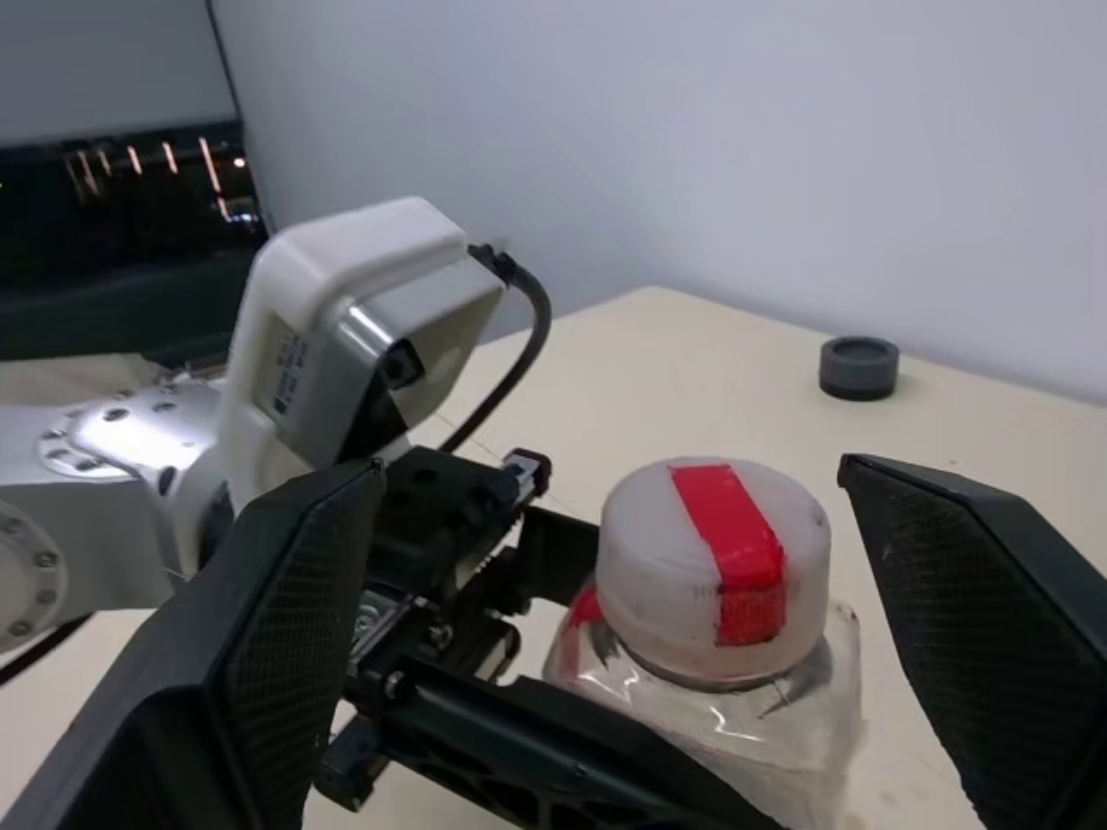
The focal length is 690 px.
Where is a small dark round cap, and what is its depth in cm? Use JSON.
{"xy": [858, 370], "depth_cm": 57.9}
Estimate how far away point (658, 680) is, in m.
0.124
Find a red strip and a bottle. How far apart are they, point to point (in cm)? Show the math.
Red strip: at (748, 552), depth ≈ 11.1 cm
Bottle: at (710, 635), depth ≈ 11.4 cm
Gap across the image ≈ 1.5 cm
Depth gap = 11.4 - 11.1 = 0.3 cm
Distance = sqrt(gap across the image^2 + depth gap^2) = sqrt(1.5^2 + 0.3^2) = 1.5 cm
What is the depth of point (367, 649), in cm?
13.6
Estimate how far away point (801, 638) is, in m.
0.118
